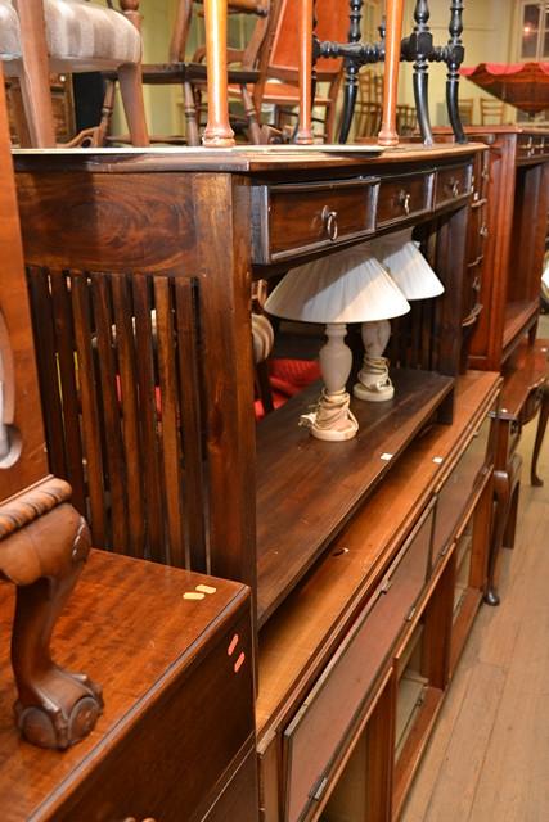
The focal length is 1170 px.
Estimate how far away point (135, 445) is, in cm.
190.3
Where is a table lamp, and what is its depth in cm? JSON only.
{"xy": [334, 308], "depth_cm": 264.4}
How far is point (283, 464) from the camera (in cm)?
267.0
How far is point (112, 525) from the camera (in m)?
1.981
